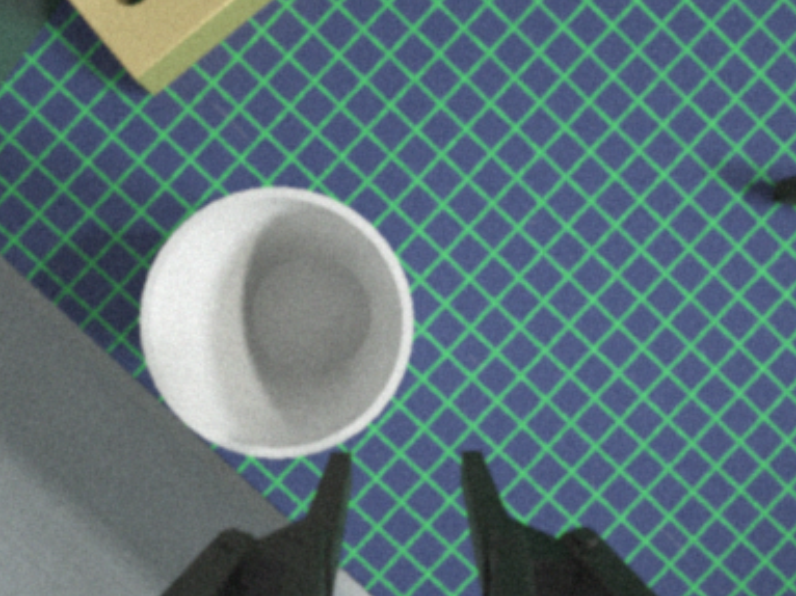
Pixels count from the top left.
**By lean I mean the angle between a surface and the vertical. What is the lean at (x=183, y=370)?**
10 deg

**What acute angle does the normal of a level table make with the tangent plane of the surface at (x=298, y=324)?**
90 deg

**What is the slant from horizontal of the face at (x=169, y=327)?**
80 deg

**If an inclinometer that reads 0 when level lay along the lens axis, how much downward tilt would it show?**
89 deg

